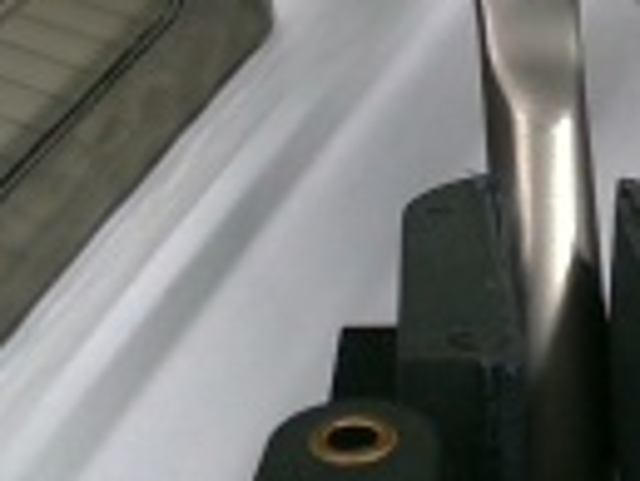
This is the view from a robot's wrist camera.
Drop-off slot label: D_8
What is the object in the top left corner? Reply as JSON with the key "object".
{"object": "grey-brown panel with a lined inner area and a dark edge line"}
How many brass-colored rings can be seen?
One
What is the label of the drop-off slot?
D_8
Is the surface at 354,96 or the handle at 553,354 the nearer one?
the handle at 553,354
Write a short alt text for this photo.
A close view of a shiny metal piece beside dark gripper parts, with a pale surface behind.
